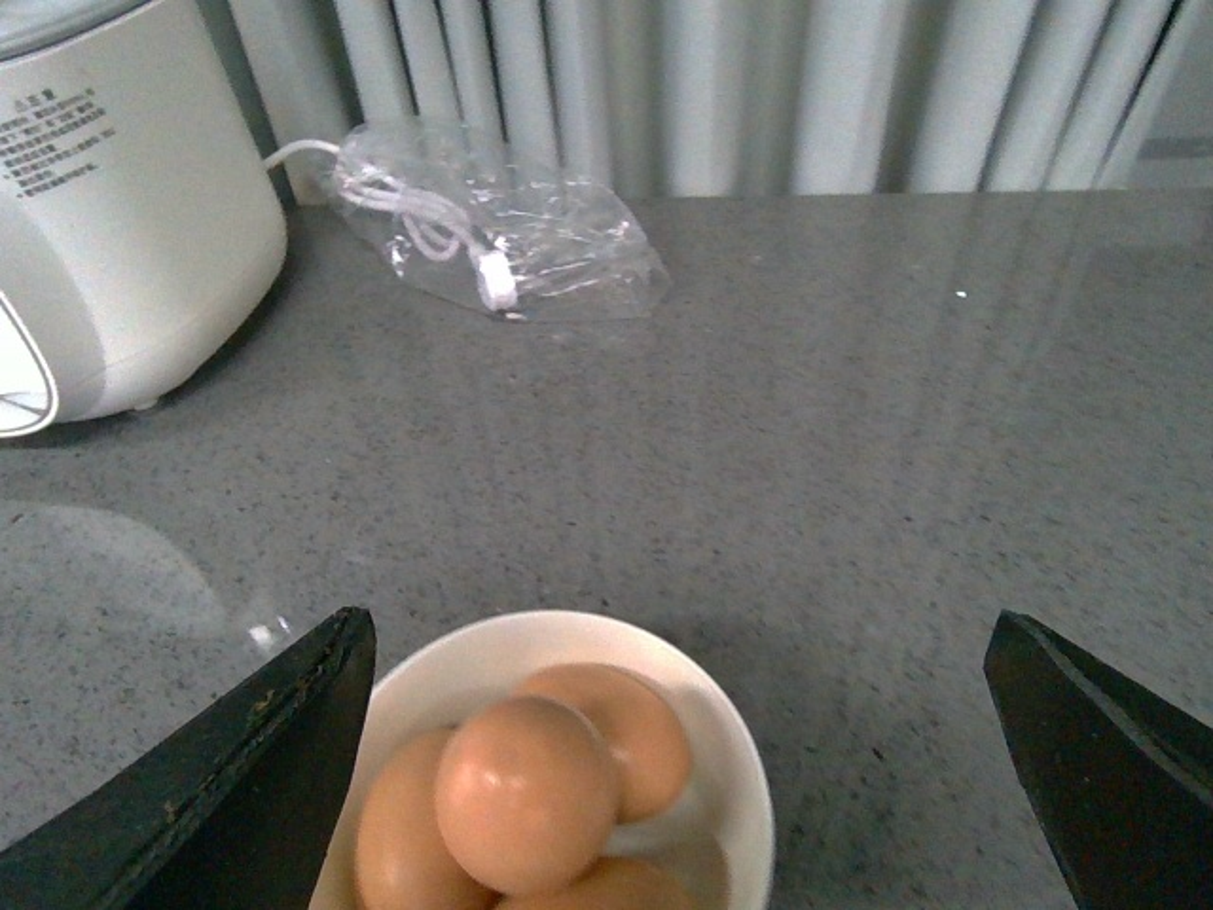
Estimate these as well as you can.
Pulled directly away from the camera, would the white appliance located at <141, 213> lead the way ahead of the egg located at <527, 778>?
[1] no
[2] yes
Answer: 2
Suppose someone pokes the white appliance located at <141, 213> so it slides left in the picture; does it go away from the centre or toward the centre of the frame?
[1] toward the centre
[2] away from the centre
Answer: 2
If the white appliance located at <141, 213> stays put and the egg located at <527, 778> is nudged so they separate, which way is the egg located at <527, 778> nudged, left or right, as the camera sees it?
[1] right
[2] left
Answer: 1
